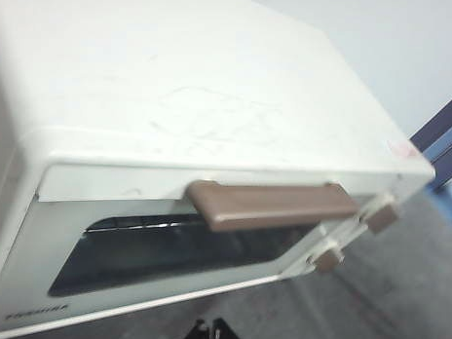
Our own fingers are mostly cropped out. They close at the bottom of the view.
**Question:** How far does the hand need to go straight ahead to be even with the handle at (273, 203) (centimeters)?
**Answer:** Roughly 13.4 cm

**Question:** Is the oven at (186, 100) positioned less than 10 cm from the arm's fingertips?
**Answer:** No

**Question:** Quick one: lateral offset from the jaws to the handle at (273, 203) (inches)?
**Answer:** Right by 1.3 in

